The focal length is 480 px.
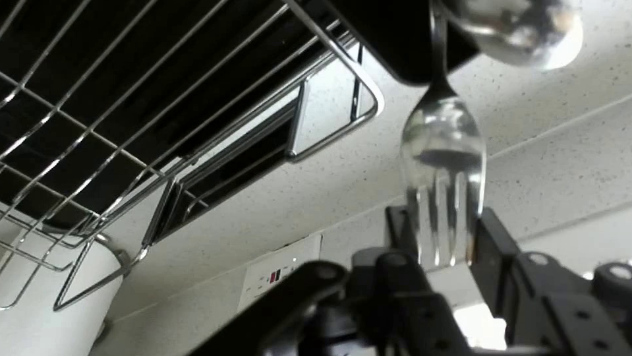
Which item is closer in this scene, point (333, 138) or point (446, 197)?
point (446, 197)

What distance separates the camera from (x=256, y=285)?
0.59m

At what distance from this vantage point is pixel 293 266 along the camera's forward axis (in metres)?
0.56

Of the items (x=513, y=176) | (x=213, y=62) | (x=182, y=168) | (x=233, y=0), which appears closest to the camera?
(x=233, y=0)

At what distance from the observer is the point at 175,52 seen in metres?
0.31

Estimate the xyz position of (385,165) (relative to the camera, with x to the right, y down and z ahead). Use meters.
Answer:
(0.070, -0.013, 0.483)

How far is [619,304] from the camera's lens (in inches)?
4.22

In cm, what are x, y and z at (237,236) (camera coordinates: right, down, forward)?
(-9.5, 7.2, 59.8)

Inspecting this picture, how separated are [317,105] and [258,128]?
7.0cm

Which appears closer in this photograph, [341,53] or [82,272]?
[341,53]

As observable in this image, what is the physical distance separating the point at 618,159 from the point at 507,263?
0.31 meters

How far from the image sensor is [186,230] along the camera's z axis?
60.7 cm

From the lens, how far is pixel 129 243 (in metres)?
0.63

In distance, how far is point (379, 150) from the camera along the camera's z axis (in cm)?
47.1

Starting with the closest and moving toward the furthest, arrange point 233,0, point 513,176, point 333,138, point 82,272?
point 333,138 < point 233,0 < point 513,176 < point 82,272

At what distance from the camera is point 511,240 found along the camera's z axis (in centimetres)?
13.5

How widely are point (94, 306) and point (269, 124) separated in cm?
40.7

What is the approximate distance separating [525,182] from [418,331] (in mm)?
362

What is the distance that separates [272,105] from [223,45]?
5.0cm

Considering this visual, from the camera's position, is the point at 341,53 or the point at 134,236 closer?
the point at 341,53

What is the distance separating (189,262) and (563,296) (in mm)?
601

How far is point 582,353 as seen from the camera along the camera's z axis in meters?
0.08

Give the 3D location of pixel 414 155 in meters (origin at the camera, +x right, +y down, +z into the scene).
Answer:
(0.030, -0.007, 0.145)
